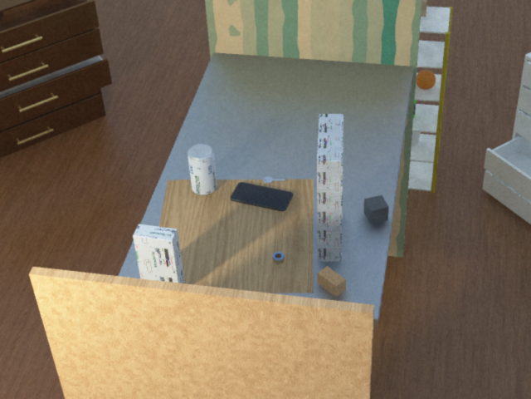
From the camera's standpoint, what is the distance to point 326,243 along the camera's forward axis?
2.240 m

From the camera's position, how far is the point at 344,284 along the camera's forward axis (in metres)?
2.190

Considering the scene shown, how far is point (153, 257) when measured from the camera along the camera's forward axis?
2153 millimetres

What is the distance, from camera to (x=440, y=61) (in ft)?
10.941

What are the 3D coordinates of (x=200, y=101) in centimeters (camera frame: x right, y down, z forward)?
(-19.0, -28.4, 279.6)

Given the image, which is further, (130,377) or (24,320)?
(24,320)

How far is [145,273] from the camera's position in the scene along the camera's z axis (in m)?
2.196

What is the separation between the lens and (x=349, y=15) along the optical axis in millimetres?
2816

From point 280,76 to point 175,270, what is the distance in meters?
0.924

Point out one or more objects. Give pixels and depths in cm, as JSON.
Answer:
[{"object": "phone", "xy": [261, 196], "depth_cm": 245.2}]

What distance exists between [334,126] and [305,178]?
366mm

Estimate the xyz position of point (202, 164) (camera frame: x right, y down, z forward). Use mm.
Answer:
(-157, -89, 2407)

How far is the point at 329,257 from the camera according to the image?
226.8 centimetres

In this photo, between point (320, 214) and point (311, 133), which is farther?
point (311, 133)

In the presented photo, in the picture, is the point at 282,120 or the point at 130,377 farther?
the point at 282,120

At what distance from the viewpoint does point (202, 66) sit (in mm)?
4403

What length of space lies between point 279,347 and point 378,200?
685mm

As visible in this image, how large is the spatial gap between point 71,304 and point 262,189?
2.553 ft
